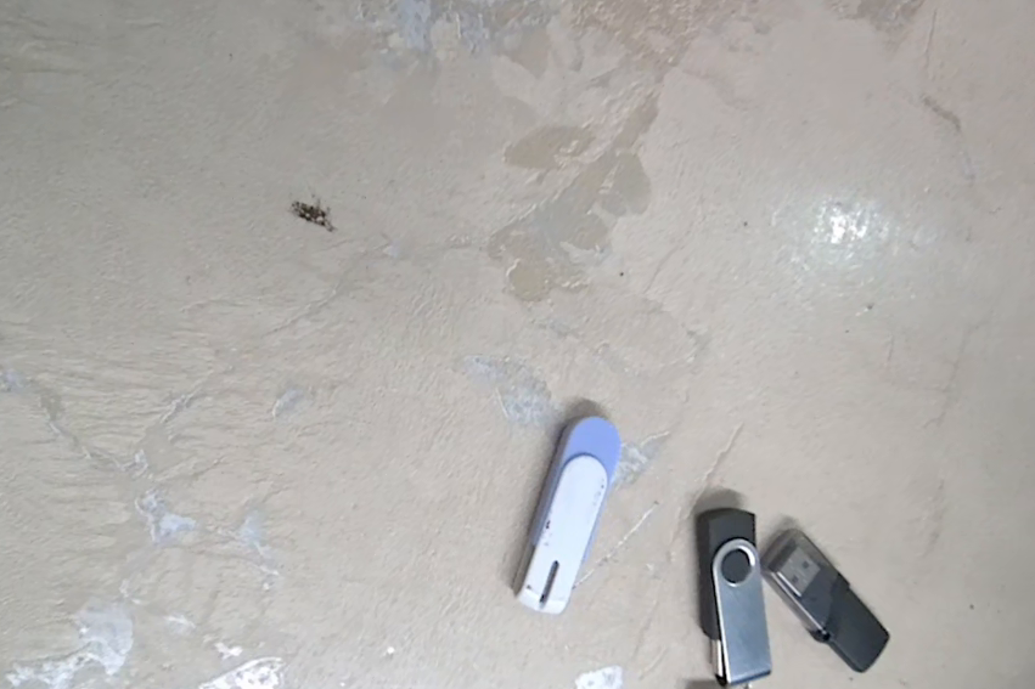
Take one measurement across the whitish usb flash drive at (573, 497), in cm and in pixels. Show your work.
Physical size ≈ 6.0 cm
Edge pixels: (534, 609), (602, 418)
Size in the image = √((602 − 534)² + (609 − 418)²) = 203 px
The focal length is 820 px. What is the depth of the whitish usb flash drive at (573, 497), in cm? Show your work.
Distance = focal length × physical size ÷ size in the image = 820 × 6.0 ÷ 203 = 24.2 cm
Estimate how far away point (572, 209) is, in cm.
25.9
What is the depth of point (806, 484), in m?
0.281
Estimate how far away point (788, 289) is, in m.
0.277
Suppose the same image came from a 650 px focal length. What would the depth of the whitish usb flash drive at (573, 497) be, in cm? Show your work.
Distance = focal length × physical size ÷ size in the image = 650 × 6.0 ÷ 203 = 19.2 cm
